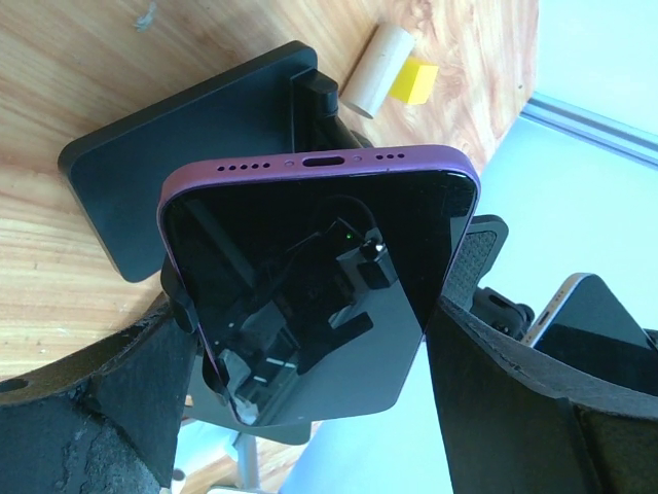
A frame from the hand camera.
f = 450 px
Please give distance of the surface at (67, 164) from the surface at (132, 306). Use millimetres. 94 millimetres
Estimate how far from the lens the surface at (67, 164) is. Use millimetres. 153 millimetres
Tell me how far into the scene the surface at (267, 354) sits, measured from the camera. Use millimetres. 137 millimetres
I wonder if the surface at (79, 233) is further away from the camera than the surface at (565, 200). (yes/no) no
